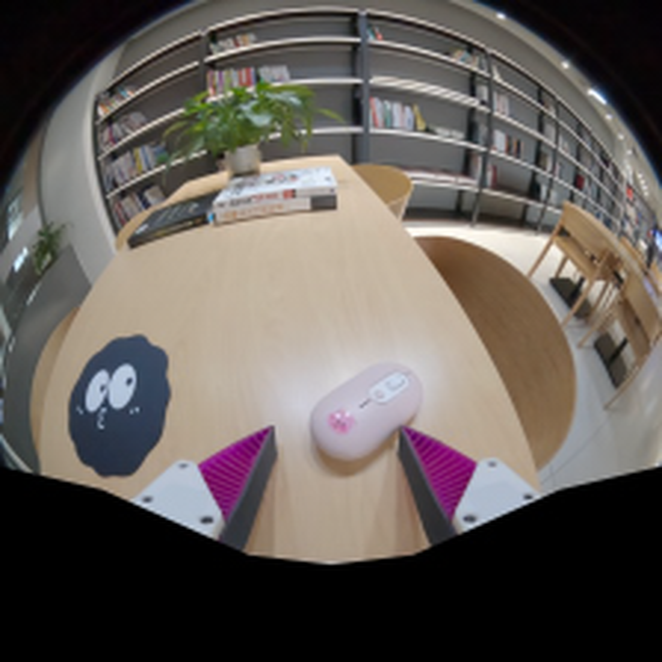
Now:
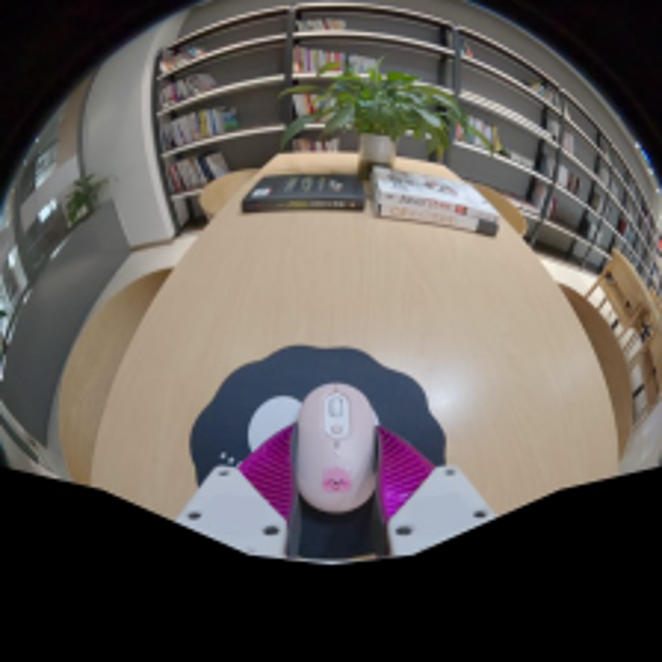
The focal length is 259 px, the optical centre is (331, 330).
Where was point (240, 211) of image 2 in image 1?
[129, 247]
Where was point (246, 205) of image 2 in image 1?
[130, 242]
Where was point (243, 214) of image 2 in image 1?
[130, 249]
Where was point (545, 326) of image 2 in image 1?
[351, 282]
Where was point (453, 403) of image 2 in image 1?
[190, 366]
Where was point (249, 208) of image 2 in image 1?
[133, 244]
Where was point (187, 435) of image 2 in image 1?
[70, 399]
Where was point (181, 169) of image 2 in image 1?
[125, 207]
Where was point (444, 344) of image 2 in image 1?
[205, 320]
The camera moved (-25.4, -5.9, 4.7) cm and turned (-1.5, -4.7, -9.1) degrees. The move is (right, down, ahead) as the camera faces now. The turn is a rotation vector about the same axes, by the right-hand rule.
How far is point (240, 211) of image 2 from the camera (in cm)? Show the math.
Match in image 1: (129, 247)
Lens distortion: too large to triangulate
Estimated depth: about 47.7 cm
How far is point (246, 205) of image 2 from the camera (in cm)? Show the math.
Match in image 1: (130, 242)
Lens distortion: too large to triangulate
Estimated depth: about 45.6 cm
